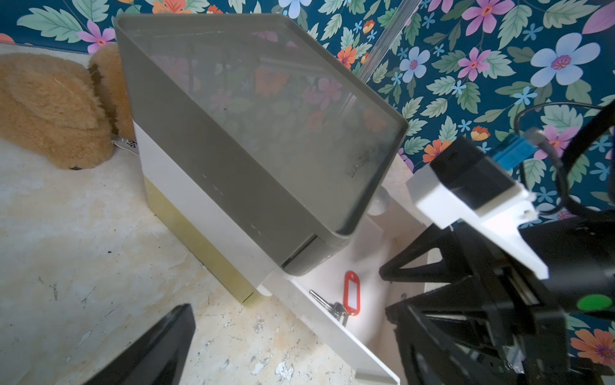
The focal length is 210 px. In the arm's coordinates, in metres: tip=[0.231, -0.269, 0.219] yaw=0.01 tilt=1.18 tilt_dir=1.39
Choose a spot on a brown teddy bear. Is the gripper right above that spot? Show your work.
Brown teddy bear: pixel (65, 106)
Spot straight below the gripper: (222, 353)
Offset right in the picture ≈ -0.205 m
Offset up in the picture ≈ 0.175 m
Picture right, in the arm's axes = (cos(yaw), sin(yaw)) = (cos(0.01), sin(0.01)) = (1.000, 0.010)
Picture up, in the arm's axes = (-sin(yaw), cos(yaw)) = (-0.010, 1.000)
Move = offset right * picture right + offset up * picture up = -0.205 * (1.000, 0.010) + 0.175 * (-0.010, 1.000) = (-0.207, 0.173) m
New position = tip + move = (0.231, -0.269) + (-0.207, 0.173) = (0.024, -0.096) m
Length of the move = sqrt((-0.207)^2 + 0.173^2) = 0.270 m
Lined up (within 0.02 m)? 0.270 >= 0.02, so no
